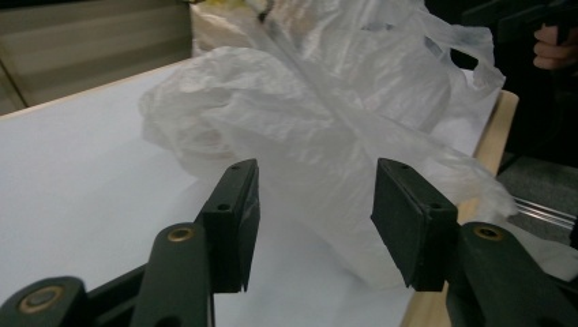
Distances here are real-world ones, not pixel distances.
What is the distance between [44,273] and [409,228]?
0.250 meters

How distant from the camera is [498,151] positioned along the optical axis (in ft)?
1.125

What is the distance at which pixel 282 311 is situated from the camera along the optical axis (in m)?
0.186

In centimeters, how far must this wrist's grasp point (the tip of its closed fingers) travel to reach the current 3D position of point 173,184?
20.9

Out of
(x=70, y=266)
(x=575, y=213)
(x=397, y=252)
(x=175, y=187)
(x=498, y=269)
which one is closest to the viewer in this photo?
(x=498, y=269)

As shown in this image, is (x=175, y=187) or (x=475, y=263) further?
(x=175, y=187)

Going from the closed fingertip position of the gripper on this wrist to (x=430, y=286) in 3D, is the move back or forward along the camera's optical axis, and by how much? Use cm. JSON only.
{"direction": "back", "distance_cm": 3.8}

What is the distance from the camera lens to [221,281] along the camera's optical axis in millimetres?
75

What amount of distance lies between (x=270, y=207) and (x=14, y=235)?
20.6 cm

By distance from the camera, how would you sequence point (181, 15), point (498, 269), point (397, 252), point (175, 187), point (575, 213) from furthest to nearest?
point (181, 15) > point (575, 213) > point (175, 187) > point (397, 252) > point (498, 269)

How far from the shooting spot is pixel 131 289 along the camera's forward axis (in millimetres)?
64

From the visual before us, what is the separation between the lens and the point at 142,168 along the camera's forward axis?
0.991 feet

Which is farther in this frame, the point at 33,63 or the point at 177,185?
the point at 33,63

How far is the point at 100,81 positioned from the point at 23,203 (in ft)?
4.919

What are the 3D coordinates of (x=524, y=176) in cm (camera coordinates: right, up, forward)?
(108.1, -6.2, 133.7)

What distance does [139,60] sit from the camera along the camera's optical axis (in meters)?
1.628

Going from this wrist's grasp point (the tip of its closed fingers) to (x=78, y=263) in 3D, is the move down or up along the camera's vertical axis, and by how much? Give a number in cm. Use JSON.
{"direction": "down", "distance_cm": 6.7}

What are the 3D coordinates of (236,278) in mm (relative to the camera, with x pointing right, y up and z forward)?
(-13, -29, 74)

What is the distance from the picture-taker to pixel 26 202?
262 millimetres

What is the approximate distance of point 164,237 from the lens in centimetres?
6.5

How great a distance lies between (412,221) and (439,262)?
12 mm

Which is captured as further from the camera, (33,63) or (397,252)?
(33,63)

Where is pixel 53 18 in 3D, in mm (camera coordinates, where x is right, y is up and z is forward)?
(-1004, 622, 1258)

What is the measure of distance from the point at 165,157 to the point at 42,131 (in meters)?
0.175

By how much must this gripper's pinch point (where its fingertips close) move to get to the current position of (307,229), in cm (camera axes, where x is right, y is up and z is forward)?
(0.5, -4.7, 12.7)

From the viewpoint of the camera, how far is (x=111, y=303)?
6.1 centimetres

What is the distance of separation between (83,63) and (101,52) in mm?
101
